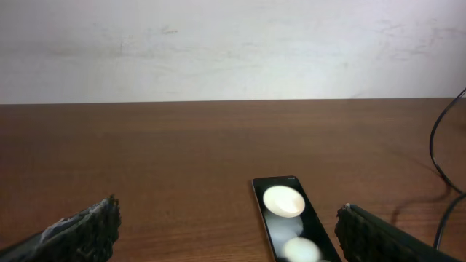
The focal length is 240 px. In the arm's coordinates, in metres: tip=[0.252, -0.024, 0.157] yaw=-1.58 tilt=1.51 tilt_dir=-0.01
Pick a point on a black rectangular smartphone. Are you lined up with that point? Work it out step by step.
Black rectangular smartphone: pixel (293, 230)
Going straight down, the gripper lands: below the picture
Gap right in the picture ≈ 0.077 m
Gap up in the picture ≈ 0.124 m
Picture right, in the arm's axes = (cos(yaw), sin(yaw)) = (cos(-1.58), sin(-1.58)) = (-0.009, -1.000)
Picture up, in the arm's axes = (-sin(yaw), cos(yaw)) = (1.000, -0.009)
Move = gap right × picture right + gap up × picture up = 0.077 × (-0.009, -1.000) + 0.124 × (1.000, -0.009) = (0.123, -0.078) m
New position = tip + move = (0.252, -0.024) + (0.123, -0.078) = (0.375, -0.102) m
Length of the move = √(0.123² + (-0.078)²) = 0.146 m
Lined up (within 0.02 m)? 0.146 ≥ 0.02, so no
